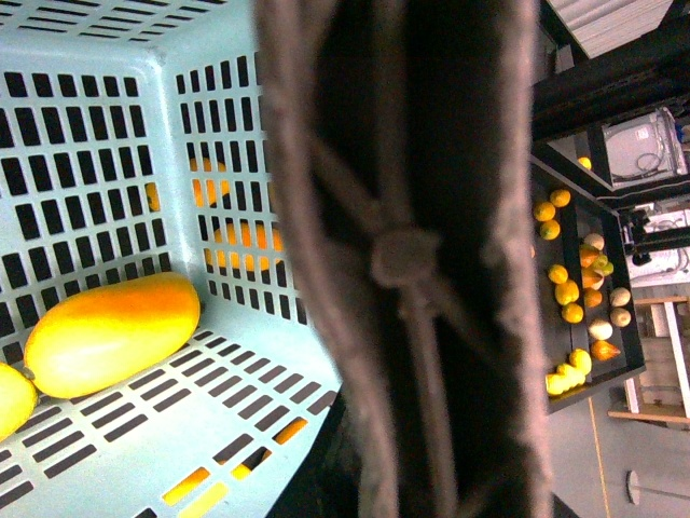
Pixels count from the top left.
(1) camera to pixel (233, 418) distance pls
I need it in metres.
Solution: I'd say 0.249m.
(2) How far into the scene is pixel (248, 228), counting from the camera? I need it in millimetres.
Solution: Approximately 288mm.
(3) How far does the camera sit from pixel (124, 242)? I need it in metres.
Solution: 0.292m or so.
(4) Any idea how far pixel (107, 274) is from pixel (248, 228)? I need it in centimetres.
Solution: I get 10.2cm.
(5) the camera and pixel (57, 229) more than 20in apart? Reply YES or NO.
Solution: NO
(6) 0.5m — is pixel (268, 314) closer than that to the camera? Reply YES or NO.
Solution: YES
